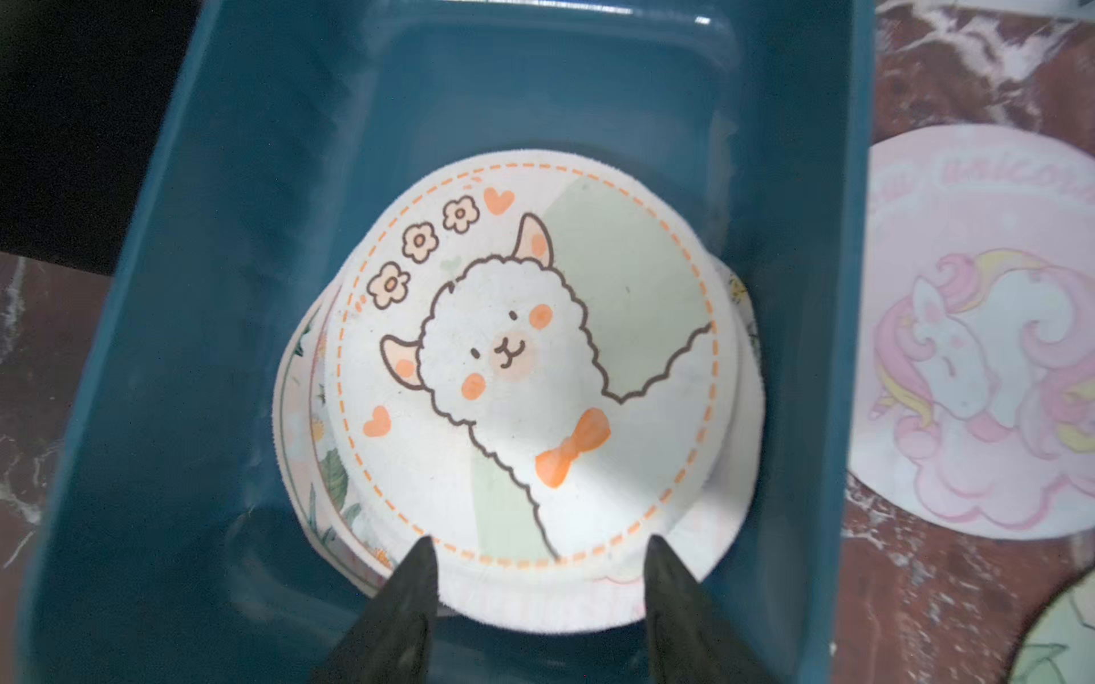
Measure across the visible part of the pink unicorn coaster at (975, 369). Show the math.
Physical size ≈ 18.1 cm
Edges: (972, 125), (972, 533)
Apparent size = 533 - 125 = 408 px
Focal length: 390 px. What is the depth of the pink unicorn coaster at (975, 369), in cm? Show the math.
Depth = focal length × physical size / apparent size = 390 × 18.1 / 408 = 17.3 cm
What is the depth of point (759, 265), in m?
0.162
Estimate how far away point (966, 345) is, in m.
0.177
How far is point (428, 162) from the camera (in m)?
0.212
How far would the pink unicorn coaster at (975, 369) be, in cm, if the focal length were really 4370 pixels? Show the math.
Depth = focal length × physical size / apparent size = 4370 × 18.1 / 408 = 193.9 cm
